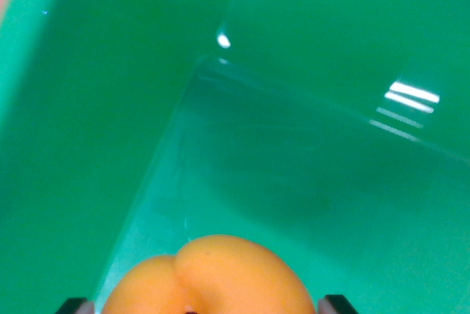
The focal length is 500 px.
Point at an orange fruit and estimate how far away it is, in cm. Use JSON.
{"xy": [223, 281], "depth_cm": 13.4}
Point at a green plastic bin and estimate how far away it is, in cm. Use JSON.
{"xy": [261, 87], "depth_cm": 24.9}
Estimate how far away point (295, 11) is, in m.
0.178
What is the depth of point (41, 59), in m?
0.133
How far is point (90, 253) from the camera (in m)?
0.229
